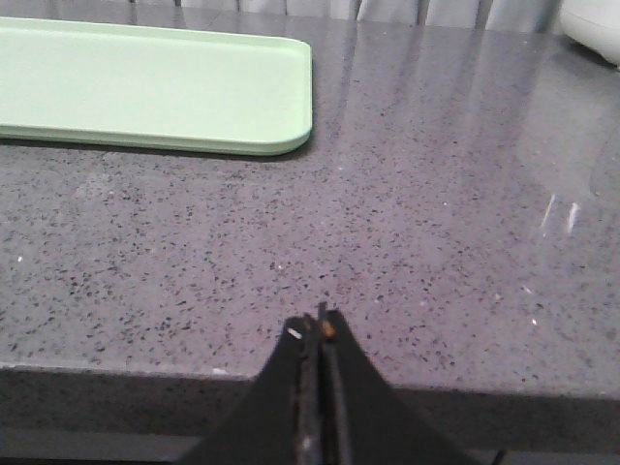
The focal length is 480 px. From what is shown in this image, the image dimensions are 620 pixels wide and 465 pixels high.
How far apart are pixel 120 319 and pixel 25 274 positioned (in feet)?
0.17

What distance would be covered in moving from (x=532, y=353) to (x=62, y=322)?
0.598 feet

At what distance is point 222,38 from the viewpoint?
51.4 centimetres

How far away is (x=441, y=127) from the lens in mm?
375

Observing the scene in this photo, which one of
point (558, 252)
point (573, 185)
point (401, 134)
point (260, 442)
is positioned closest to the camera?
point (260, 442)

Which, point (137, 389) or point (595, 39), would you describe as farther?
point (595, 39)

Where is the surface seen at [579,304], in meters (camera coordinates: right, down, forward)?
(0.121, 0.037, 0.213)

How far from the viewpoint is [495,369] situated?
18.0cm

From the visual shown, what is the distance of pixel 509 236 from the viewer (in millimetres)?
255

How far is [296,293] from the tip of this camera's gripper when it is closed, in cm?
9.1

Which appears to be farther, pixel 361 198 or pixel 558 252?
pixel 361 198

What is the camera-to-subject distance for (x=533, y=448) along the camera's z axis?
0.600 feet

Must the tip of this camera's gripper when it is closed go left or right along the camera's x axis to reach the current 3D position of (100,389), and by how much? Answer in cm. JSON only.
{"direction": "left", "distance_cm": 7.6}

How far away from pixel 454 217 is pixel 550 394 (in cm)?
11.4

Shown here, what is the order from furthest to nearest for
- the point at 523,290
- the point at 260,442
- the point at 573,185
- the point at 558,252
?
the point at 573,185 → the point at 558,252 → the point at 523,290 → the point at 260,442

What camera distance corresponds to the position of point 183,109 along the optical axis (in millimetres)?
361

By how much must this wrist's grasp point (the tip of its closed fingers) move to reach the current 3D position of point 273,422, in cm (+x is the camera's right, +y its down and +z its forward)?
(-0.8, -0.2, -4.6)

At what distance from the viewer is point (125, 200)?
259 mm

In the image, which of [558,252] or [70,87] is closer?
[558,252]

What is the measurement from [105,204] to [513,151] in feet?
0.90

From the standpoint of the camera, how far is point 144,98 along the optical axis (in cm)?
37.3

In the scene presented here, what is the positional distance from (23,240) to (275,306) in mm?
124

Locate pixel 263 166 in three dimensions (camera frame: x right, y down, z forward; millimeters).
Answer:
(-27, -35, 301)

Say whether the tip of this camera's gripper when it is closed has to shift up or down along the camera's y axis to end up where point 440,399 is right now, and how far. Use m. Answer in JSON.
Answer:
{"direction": "down", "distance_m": 0.032}

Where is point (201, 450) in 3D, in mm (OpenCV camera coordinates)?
(-14, 31, 64)

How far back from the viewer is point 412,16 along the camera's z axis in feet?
2.28

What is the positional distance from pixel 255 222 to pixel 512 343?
0.436ft
